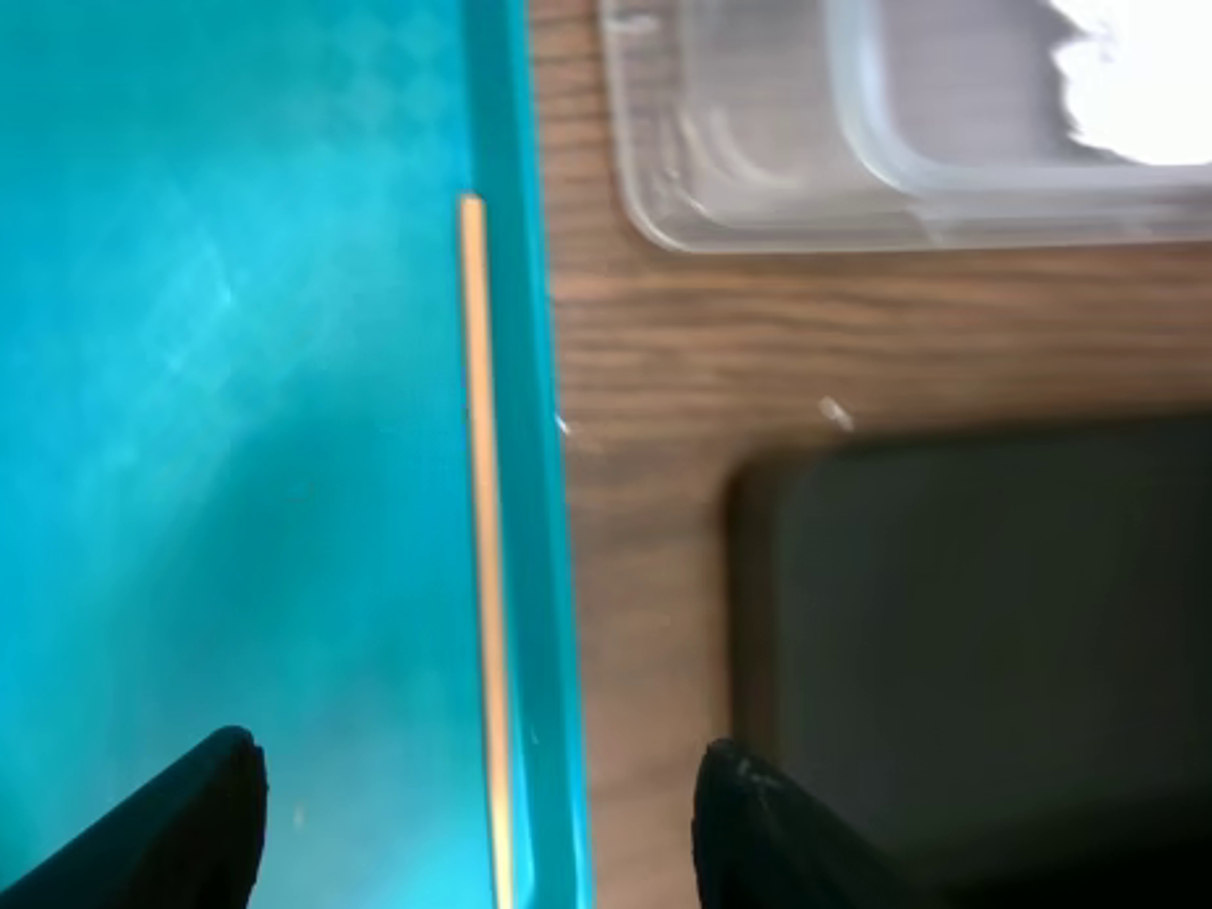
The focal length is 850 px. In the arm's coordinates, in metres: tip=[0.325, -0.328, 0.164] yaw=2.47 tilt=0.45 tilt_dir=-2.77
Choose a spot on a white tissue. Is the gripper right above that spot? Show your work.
White tissue: pixel (1189, 69)
Where the gripper would land: (349, 543)
Offset right in the picture: about 0.267 m
Offset up in the picture: about 0.156 m
Picture right, in the arm's axes = (cos(yaw), sin(yaw)) = (cos(2.47), sin(2.47)) = (-0.783, 0.622)
Picture up, in the arm's axes = (-sin(yaw), cos(yaw)) = (-0.622, -0.783)
Move = offset right * picture right + offset up * picture up = 0.267 * (-0.783, 0.622) + 0.156 * (-0.622, -0.783) = (-0.306, 0.044) m
Goal = tip + move = (0.325, -0.328) + (-0.306, 0.044) = (0.019, -0.284) m
Distance to move = sqrt((-0.306)^2 + 0.044^2) = 0.309 m
Lined up (within 0.02 m)? 0.309 >= 0.02, so no
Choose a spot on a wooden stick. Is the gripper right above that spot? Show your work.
Wooden stick: pixel (472, 210)
Where the gripper would land: (349, 543)
Offset right in the picture: about 0.035 m
Offset up in the picture: about 0.101 m
Picture right, in the arm's axes = (cos(yaw), sin(yaw)) = (cos(2.47), sin(2.47)) = (-0.783, 0.622)
Picture up, in the arm's axes = (-sin(yaw), cos(yaw)) = (-0.622, -0.783)
Move = offset right * picture right + offset up * picture up = 0.035 * (-0.783, 0.622) + 0.101 * (-0.622, -0.783) = (-0.090, -0.057) m
Goal = tip + move = (0.325, -0.328) + (-0.090, -0.057) = (0.235, -0.385) m
Distance to move = sqrt((-0.090)^2 + (-0.057)^2) = 0.107 m
Lined up (within 0.02 m)? 0.107 >= 0.02, so no
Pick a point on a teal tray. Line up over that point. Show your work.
Teal tray: pixel (58, 459)
Where the gripper would land: (349, 543)
Offset right in the picture: about -0.082 m
Offset up in the picture: about 0.026 m
Picture right, in the arm's axes = (cos(yaw), sin(yaw)) = (cos(2.47), sin(2.47)) = (-0.783, 0.622)
Picture up, in the arm's axes = (-sin(yaw), cos(yaw)) = (-0.622, -0.783)
Move = offset right * picture right + offset up * picture up = -0.082 * (-0.783, 0.622) + 0.026 * (-0.622, -0.783) = (0.048, -0.071) m
Goal = tip + move = (0.325, -0.328) + (0.048, -0.071) = (0.373, -0.399) m
Distance to move = sqrt(0.048^2 + (-0.071)^2) = 0.086 m
Lined up before the move (within 0.02 m)? 0.086 >= 0.02, so no
